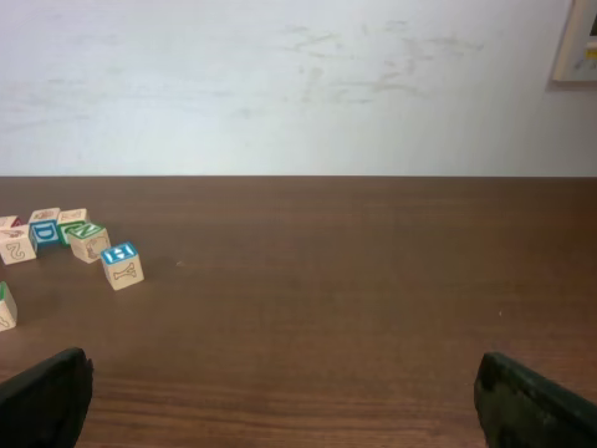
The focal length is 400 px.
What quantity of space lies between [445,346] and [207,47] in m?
0.470

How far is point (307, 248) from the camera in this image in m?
0.457

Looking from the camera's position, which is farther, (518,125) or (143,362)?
(518,125)

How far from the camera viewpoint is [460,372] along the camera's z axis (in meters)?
0.309

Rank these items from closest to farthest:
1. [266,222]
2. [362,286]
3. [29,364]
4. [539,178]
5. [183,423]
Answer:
1. [183,423]
2. [29,364]
3. [362,286]
4. [266,222]
5. [539,178]

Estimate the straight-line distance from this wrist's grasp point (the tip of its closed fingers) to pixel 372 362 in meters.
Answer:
0.240

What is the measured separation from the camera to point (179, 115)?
59.0cm

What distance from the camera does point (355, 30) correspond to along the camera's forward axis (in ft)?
1.750

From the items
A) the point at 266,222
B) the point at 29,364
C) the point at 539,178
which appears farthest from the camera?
the point at 539,178

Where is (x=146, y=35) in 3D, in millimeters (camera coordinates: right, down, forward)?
(-207, -256, 536)

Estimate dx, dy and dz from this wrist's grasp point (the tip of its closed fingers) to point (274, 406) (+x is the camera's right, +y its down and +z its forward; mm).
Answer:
(-13, 92, 185)

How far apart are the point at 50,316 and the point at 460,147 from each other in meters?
0.570

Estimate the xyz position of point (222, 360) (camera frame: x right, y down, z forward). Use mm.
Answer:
(-60, 107, 314)

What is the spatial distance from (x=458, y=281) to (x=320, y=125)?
30.7cm

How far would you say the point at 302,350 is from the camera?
1.065 ft

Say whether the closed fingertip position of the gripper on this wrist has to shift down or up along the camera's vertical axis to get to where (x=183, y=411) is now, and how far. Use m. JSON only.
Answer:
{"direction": "down", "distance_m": 0.094}

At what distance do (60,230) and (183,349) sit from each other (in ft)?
0.772

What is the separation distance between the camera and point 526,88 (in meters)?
0.569

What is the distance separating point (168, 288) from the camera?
15.37 inches

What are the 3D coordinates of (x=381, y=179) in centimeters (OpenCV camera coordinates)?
(12.6, -6.8, 62.6)

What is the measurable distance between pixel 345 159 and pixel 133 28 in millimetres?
350

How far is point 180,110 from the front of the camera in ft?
1.926

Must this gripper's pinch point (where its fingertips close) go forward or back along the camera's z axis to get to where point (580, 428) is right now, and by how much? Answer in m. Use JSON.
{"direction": "back", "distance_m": 0.030}

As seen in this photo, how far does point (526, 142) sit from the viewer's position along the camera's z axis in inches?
23.99

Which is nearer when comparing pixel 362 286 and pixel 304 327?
pixel 304 327

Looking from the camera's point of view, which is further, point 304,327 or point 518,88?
point 518,88

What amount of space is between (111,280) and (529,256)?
435 millimetres
